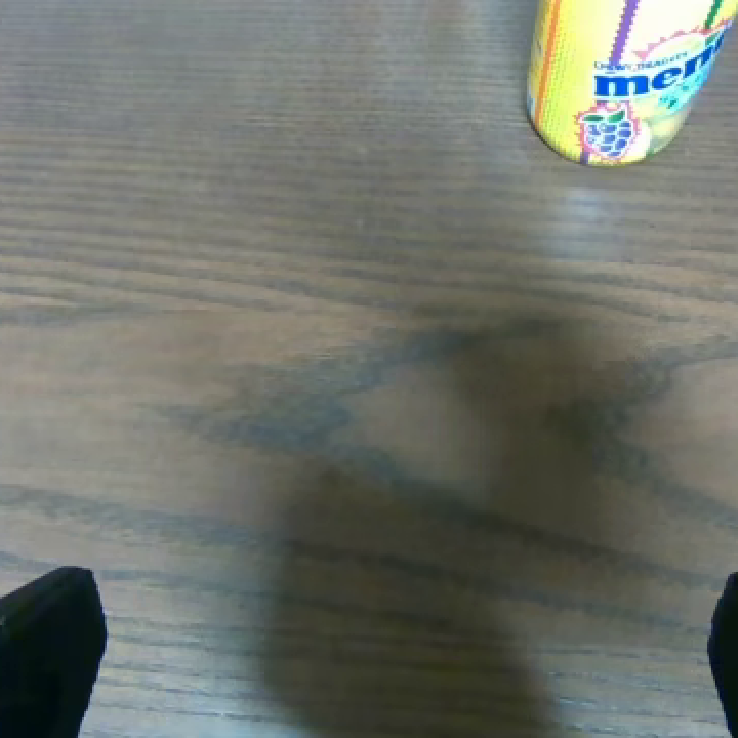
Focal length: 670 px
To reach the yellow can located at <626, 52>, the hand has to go right.
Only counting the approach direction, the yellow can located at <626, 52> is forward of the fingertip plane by 136 mm.
